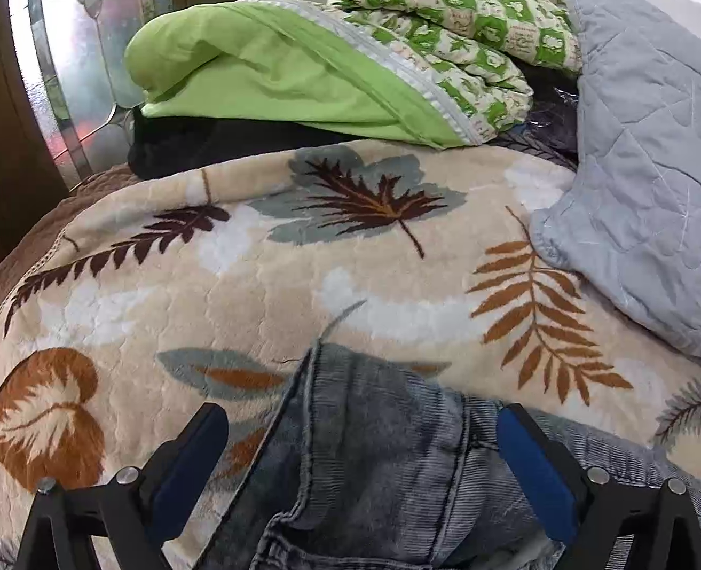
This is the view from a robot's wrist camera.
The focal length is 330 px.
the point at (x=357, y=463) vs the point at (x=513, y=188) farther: the point at (x=513, y=188)
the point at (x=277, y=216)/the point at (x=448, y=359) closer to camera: the point at (x=448, y=359)
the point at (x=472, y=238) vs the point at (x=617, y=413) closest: the point at (x=617, y=413)
